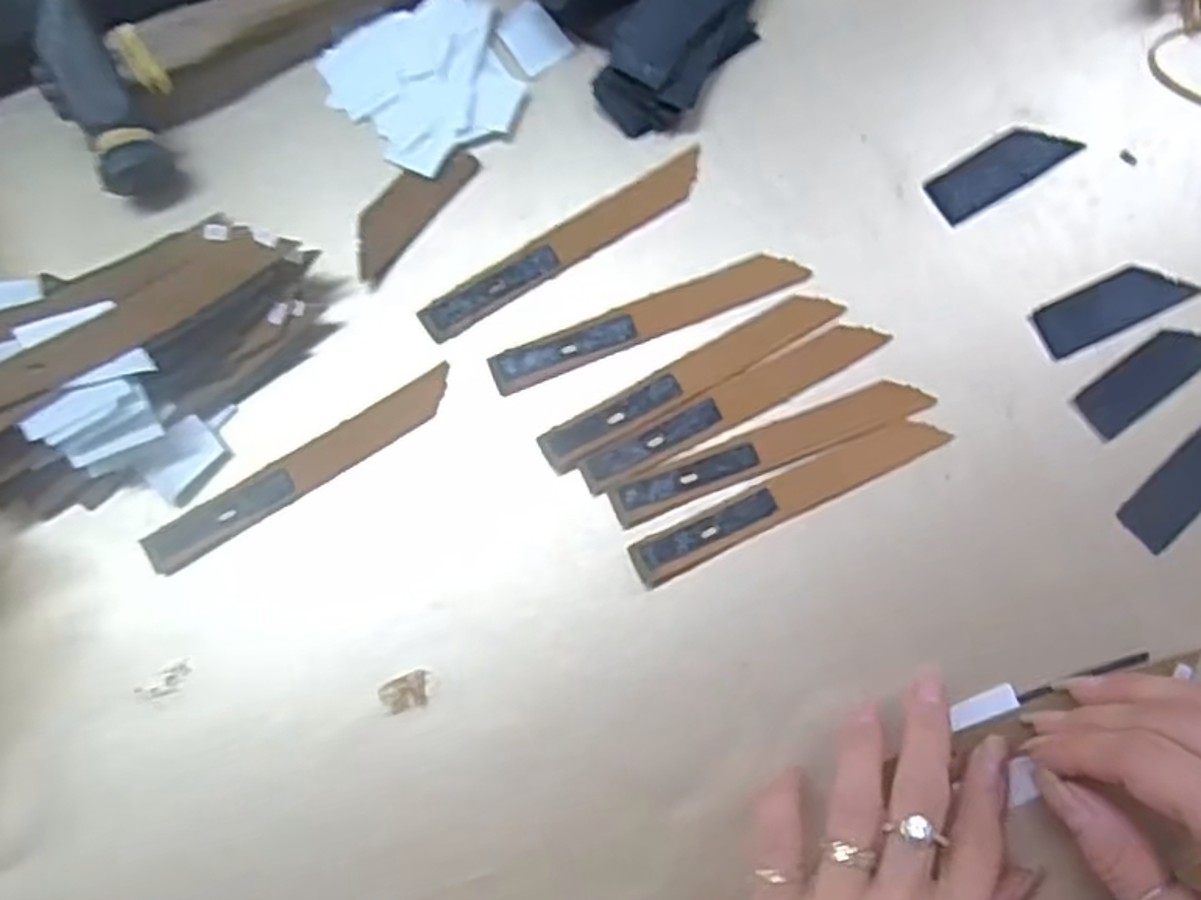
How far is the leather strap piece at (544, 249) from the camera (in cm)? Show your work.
Edge pixels: (424, 330), (698, 167)
True span ≈ 12.4 cm
Span in the image = √((698 − 424)² + (330 − 167)²) = 319 px
Focal length ≈ 940 px
Distance = focal length × true span ÷ span in the image = 940 × 12.4 ÷ 319 = 36.5 cm
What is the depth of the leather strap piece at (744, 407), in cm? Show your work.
Edge pixels: (585, 483), (867, 331)
True span ≈ 12.1 cm
Span in the image = √((867 − 585)² + (483 − 331)²) = 320 px
Distance = focal length × true span ÷ span in the image = 940 × 12.1 ÷ 320 = 35.5 cm
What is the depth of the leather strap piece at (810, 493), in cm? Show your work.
Edge pixels: (634, 570), (933, 426)
True span ≈ 12.3 cm
Span in the image = √((933 − 634)² + (570 − 426)²) = 332 px
Distance = focal length × true span ÷ span in the image = 940 × 12.3 ÷ 332 = 34.8 cm
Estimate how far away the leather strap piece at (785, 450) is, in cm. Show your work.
Edge pixels: (612, 511), (918, 390)
True span ≈ 12.3 cm
Span in the image = √((918 − 612)² + (511 − 390)²) = 329 px
Distance = focal length × true span ÷ span in the image = 940 × 12.3 ÷ 329 = 35.1 cm
